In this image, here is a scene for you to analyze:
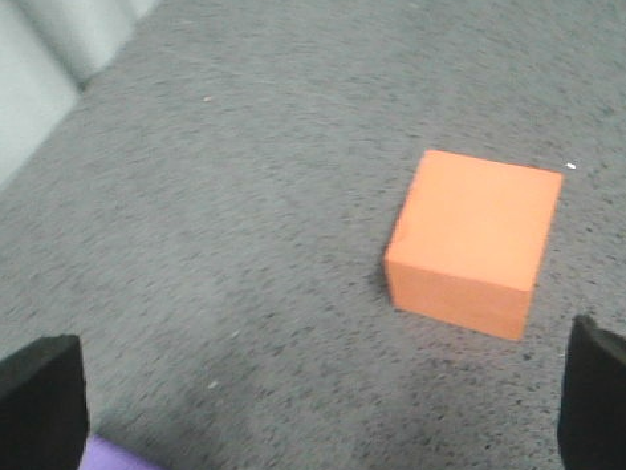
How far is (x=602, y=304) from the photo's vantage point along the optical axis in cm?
31.1

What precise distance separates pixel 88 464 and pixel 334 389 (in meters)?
0.12

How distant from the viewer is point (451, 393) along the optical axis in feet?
1.01

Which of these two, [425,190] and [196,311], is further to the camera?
[196,311]

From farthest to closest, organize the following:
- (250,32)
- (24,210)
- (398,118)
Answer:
(250,32)
(24,210)
(398,118)

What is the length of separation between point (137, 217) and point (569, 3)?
0.30 meters

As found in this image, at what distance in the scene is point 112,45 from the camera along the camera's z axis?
467 mm

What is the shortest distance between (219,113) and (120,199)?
0.277 ft

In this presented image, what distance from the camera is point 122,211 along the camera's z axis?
403 millimetres

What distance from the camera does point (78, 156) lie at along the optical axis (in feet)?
1.42

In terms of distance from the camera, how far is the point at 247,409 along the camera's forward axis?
32.4 centimetres

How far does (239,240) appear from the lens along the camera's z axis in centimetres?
37.4

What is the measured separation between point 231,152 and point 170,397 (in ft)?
0.51

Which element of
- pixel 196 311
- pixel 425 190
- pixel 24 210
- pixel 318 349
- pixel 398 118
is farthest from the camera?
pixel 24 210

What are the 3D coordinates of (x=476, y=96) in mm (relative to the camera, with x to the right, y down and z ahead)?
(98, -83, 387)

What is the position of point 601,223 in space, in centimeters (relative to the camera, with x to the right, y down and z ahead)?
(14.7, -0.6, 33.1)

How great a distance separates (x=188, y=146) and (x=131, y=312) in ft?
0.38

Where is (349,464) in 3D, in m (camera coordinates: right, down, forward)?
(0.017, 0.105, 0.301)

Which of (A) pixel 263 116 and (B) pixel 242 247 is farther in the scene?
(A) pixel 263 116

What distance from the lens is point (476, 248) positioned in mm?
275

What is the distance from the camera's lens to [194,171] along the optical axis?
1.332ft

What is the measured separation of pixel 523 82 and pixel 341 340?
7.42 inches

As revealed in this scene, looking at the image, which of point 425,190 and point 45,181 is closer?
point 425,190
